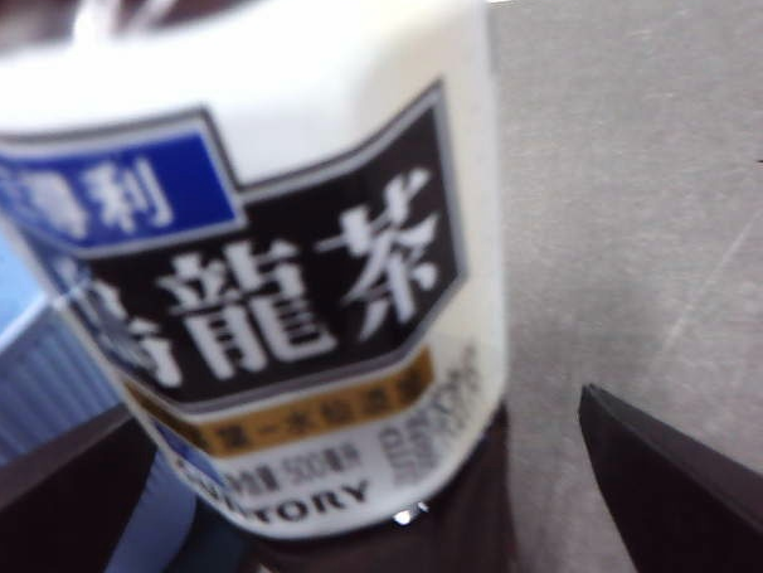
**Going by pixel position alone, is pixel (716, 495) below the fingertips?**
yes

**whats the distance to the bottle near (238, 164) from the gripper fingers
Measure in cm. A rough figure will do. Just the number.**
8

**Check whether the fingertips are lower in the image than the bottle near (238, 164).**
yes

